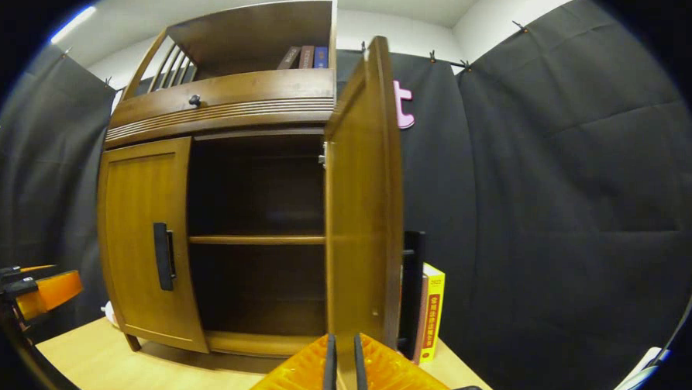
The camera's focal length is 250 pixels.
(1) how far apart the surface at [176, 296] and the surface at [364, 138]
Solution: 48.1cm
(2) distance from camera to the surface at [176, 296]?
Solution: 37.1cm
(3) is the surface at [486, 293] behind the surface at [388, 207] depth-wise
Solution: Yes
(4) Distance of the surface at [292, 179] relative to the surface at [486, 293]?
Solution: 91.0cm
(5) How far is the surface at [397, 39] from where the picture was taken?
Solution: 117.8cm
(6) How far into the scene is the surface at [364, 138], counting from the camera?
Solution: 19.9cm
